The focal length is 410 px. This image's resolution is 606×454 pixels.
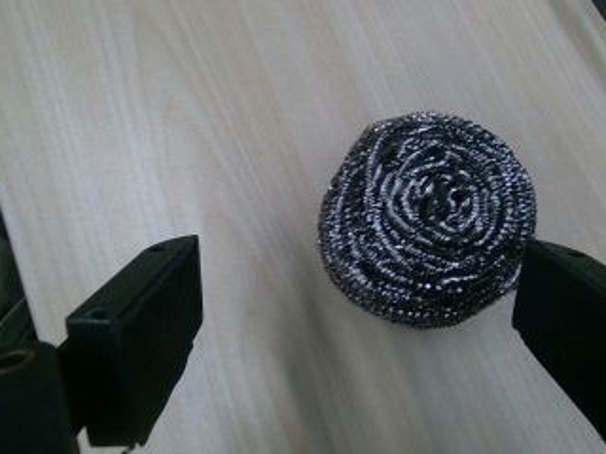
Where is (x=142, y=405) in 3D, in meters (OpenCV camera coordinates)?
(-0.027, 0.030, 0.070)

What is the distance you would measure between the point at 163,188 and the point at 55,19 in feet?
0.266

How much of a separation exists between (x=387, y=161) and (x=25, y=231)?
12.7 centimetres

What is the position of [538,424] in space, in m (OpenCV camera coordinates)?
(0.077, 0.064, 0.130)

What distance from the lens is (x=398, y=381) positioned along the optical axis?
0.134 metres

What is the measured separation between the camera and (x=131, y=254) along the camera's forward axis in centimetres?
14.4

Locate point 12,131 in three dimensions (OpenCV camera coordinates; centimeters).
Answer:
(-10.6, -3.5, 15.3)

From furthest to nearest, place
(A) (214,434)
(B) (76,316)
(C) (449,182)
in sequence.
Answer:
(A) (214,434), (C) (449,182), (B) (76,316)

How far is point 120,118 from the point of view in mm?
152

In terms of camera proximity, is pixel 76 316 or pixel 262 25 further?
pixel 262 25

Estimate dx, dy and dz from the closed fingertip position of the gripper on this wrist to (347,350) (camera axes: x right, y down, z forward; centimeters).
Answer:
(0.2, 3.3, 2.4)

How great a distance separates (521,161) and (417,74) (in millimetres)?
49

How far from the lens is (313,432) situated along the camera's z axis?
0.132 metres

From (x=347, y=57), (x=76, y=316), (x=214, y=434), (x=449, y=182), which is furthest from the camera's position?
(x=347, y=57)

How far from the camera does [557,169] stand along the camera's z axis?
14.4 cm

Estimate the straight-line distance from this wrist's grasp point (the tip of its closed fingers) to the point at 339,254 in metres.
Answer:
0.004

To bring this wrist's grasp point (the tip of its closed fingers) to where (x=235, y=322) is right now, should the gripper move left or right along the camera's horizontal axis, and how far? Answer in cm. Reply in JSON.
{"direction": "left", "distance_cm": 3.5}

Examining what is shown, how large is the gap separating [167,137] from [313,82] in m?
0.057

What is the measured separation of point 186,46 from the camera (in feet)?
0.514

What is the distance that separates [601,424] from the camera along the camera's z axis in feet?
0.224

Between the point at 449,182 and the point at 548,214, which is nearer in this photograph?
the point at 449,182

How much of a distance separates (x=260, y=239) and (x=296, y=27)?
8.3 centimetres

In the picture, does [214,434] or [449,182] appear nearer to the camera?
[449,182]

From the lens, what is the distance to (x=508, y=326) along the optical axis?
13.5cm

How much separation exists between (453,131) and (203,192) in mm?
85

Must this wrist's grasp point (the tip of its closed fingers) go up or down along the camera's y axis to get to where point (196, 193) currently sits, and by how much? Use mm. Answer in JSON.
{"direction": "up", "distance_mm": 20}

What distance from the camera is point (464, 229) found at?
10.5 cm
